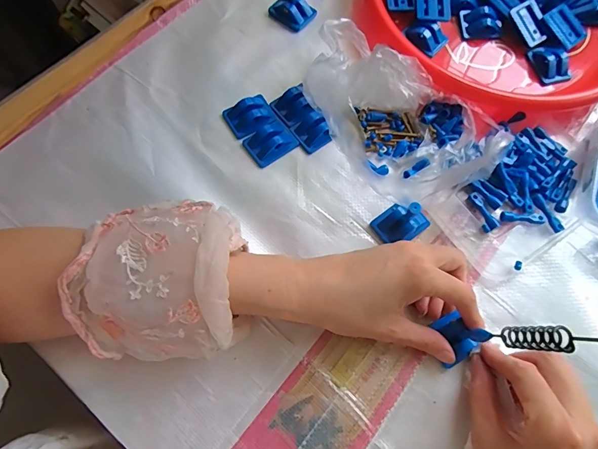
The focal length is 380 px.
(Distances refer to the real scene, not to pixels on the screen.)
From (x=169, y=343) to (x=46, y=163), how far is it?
0.726 ft

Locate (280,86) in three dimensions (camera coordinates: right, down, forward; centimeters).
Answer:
(-1.9, -14.1, 38.9)

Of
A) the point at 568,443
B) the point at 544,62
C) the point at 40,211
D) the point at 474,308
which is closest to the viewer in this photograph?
the point at 568,443

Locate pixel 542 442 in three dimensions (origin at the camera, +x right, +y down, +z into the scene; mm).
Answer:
(141, 126, 219)

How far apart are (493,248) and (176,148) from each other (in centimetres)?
30.1

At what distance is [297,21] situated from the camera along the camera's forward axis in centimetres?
41.5

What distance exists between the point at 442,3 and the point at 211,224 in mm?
354

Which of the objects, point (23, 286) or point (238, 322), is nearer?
point (23, 286)

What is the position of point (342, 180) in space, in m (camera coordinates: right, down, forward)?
(0.040, -0.041, 0.354)

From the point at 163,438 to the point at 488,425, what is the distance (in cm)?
22.9

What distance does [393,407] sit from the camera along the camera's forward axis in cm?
28.4

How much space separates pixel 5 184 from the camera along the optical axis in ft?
1.114

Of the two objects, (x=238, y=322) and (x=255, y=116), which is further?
(x=255, y=116)

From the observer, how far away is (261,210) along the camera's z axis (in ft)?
1.110

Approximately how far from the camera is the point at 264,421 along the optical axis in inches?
11.03

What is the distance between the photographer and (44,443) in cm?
28.3

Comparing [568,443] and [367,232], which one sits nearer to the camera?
[568,443]

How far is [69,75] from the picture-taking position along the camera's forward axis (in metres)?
0.379

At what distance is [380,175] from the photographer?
0.350m

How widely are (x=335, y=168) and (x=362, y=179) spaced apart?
27 mm

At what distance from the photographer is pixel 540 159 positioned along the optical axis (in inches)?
14.18

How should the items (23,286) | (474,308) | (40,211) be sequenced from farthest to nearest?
(40,211) > (474,308) > (23,286)

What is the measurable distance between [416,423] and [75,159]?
0.364 metres
